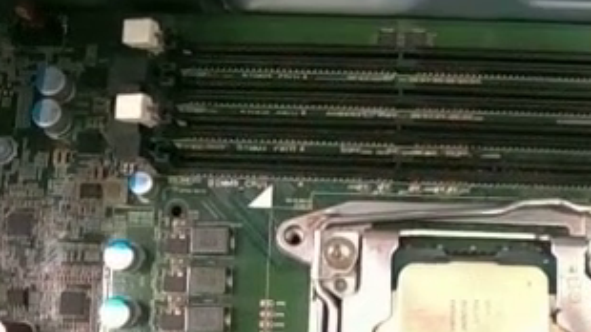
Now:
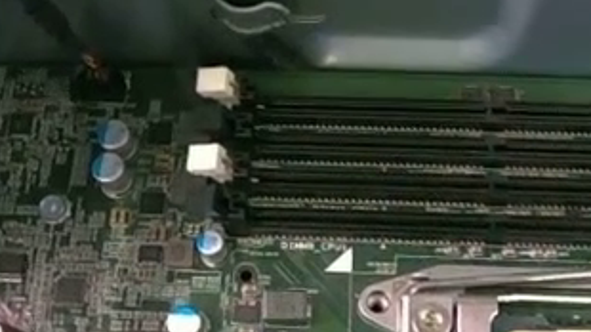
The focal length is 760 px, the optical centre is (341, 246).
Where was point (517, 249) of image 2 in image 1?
[422, 185]
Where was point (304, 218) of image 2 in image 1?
[228, 159]
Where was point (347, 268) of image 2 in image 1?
[268, 203]
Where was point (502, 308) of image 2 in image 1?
[403, 241]
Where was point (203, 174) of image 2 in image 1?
[131, 121]
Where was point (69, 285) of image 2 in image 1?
[18, 220]
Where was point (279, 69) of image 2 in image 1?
[206, 13]
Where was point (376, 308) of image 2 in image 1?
[293, 240]
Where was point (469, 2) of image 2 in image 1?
out of view
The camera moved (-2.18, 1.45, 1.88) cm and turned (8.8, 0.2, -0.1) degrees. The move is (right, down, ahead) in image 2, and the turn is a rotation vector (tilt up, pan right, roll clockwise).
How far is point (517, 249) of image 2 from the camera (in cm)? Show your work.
Match in image 1: (422, 185)
Lens distortion: small
Corrected for the turn = (422, 185) rotated by (-8.8, -0.2, 0.1) degrees = (419, 302)
Shift in x = 419 - 517 = -98 px
Pixels from centre = 419 - 341 = 78 px
Depth = (focal length * move right - pixels from centre * move ahead) / shift = (760 * (-2.18) - 78 * 1.88) / (-98) = (-1656.8 - 146.64) / (-98) = -1803.44 / (-98) = 18.4 cm
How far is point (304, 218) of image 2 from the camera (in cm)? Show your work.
Match in image 1: (228, 159)
Lens distortion: small
Corrected for the turn = (228, 159) rotated by (-8.8, -0.2, 0.1) degrees = (226, 276)
Shift in x = 226 - 304 = -78 px
Pixels from centre = 226 - 341 = -115 px
Depth = (focal length * move right - pixels from centre * move ahead) / shift = (760 * (-2.18) - (-115) * 1.88) / (-78) = (-1656.8 - (-216.2)) / (-78) = -1440.6 / (-78) = 18.5 cm
